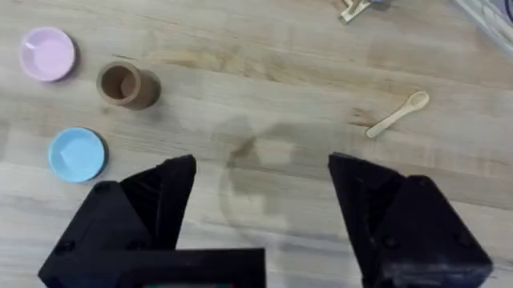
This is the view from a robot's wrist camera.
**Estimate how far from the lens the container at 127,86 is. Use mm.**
422 mm.

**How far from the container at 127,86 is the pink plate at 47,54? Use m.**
0.130 m.

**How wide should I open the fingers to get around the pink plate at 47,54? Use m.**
0.083 m.

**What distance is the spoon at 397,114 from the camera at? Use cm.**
44.3 cm.

